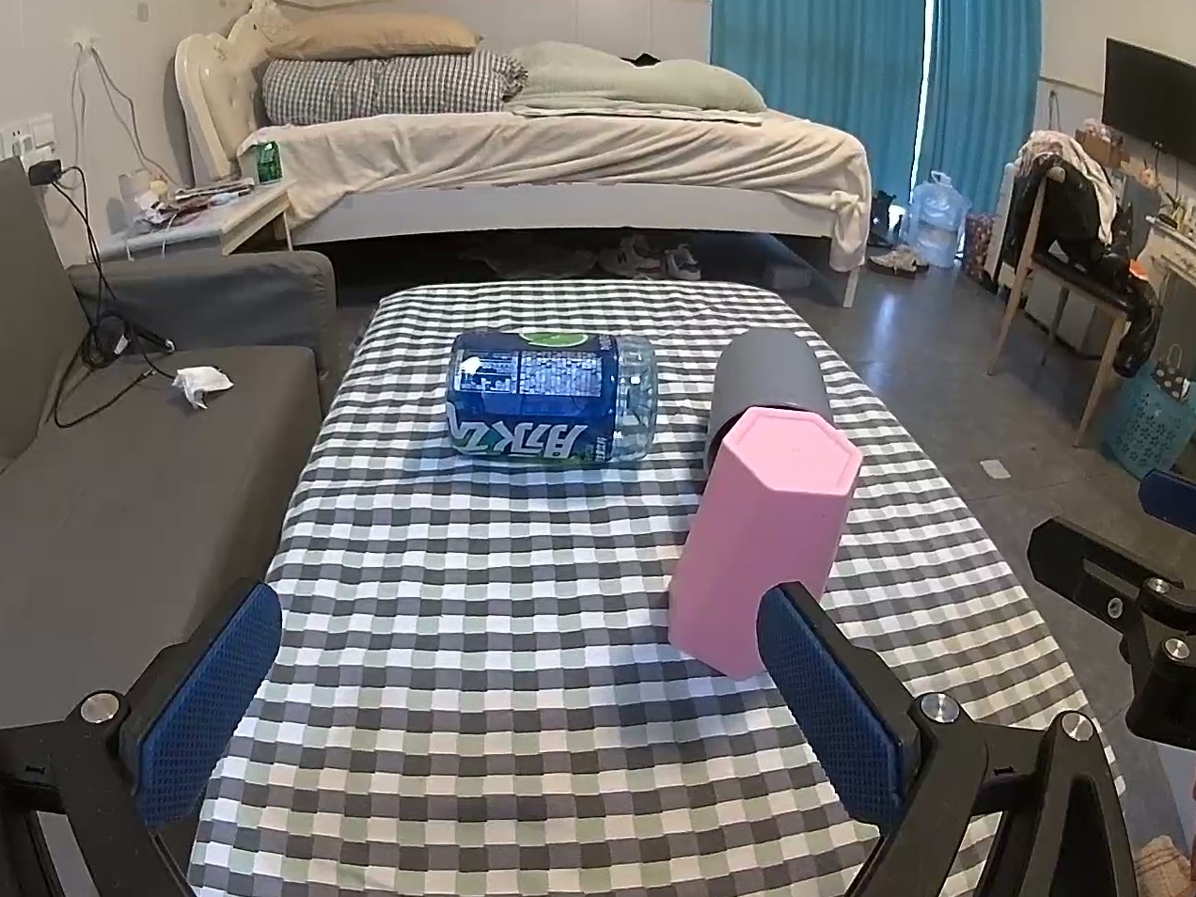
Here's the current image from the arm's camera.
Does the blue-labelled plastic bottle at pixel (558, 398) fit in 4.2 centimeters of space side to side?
nope
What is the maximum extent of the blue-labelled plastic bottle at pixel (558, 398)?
10.9 centimeters
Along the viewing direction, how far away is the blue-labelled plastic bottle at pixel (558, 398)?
29.3 centimeters
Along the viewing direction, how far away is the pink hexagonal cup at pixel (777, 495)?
16.8 centimeters
